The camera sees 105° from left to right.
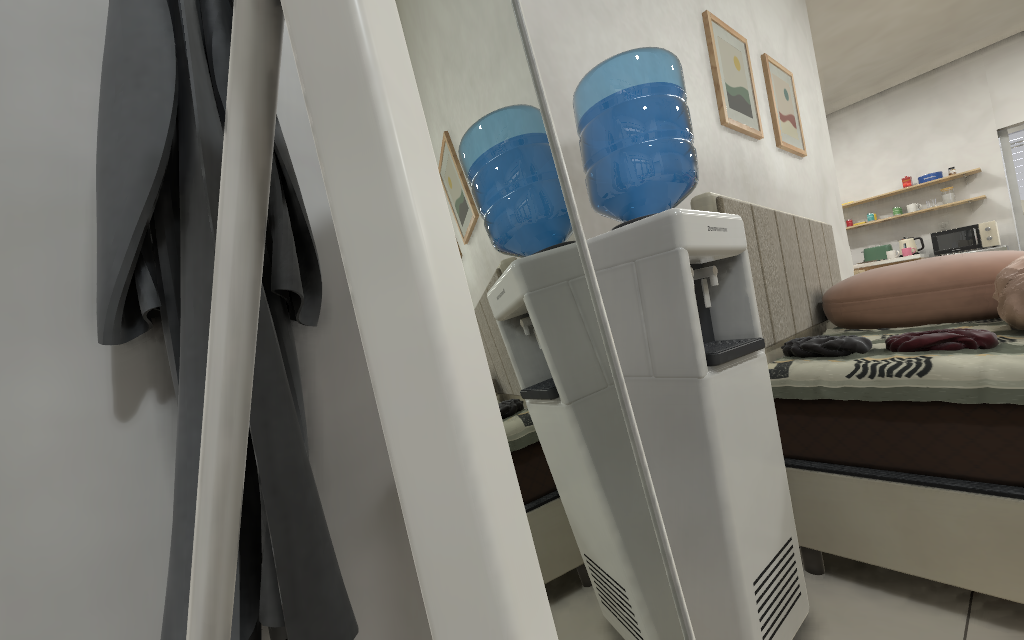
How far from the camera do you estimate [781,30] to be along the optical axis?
2459 millimetres

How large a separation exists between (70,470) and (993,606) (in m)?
1.756

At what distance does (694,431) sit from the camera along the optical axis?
2.613 ft

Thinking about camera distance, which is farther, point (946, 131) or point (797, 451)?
point (946, 131)

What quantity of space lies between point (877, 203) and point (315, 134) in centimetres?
700.2

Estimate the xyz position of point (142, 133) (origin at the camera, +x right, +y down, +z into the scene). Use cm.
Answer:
(-44.0, -22.2, 47.0)

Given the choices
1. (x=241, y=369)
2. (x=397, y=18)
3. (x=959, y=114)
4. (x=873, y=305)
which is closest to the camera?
(x=397, y=18)

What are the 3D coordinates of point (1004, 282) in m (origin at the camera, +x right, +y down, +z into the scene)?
(1.306, -0.099, 1.046)

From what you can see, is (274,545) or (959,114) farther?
(959,114)

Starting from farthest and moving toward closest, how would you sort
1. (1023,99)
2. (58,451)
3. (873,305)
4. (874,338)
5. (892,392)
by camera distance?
(1023,99), (873,305), (874,338), (892,392), (58,451)

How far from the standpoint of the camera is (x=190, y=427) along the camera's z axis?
0.470 meters

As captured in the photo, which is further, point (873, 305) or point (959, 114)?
point (959, 114)

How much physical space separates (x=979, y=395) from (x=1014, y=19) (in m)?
5.837

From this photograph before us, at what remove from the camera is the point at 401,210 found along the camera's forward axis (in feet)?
0.364

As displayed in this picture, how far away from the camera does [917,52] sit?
163.45 inches

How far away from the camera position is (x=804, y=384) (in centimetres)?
102.4

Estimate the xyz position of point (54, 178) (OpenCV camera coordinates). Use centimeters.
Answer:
(-61.1, -18.9, 52.7)

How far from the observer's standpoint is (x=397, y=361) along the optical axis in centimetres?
11.2

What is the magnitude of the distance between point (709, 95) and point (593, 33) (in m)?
0.766

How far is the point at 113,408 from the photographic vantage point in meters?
0.535

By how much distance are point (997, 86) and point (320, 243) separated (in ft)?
22.854

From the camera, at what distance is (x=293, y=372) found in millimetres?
609

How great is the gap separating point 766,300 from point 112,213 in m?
1.545
